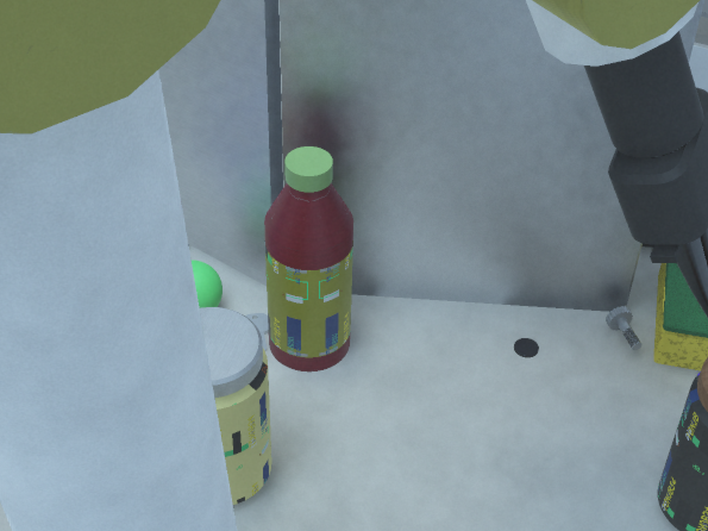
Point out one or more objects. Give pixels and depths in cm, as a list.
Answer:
- coin (526,348): 86.8 cm
- bottle (308,266): 77.9 cm
- bolt (622,324): 87.3 cm

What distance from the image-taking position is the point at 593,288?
2.903ft

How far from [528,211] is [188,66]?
0.833 ft

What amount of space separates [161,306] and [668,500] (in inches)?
19.62

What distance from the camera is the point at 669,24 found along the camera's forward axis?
54.6 cm

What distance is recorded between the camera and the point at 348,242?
785 mm

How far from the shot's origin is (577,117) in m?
0.780

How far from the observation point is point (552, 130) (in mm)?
789

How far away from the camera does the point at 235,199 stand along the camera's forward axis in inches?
34.21

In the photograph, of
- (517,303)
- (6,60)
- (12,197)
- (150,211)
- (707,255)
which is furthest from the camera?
(517,303)

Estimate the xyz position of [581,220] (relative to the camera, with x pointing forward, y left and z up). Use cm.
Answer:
(84.1, -16.0, 3.1)

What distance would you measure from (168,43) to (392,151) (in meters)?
0.550

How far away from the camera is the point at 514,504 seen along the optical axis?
77.1 cm

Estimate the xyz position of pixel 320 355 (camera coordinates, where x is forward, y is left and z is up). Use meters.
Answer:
(0.840, 0.023, -0.063)

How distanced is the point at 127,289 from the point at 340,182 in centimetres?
51.1

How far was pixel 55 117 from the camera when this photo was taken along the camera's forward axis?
25.9 cm

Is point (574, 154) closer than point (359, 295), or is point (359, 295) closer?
point (574, 154)

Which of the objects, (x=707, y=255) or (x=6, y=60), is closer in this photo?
(x=6, y=60)
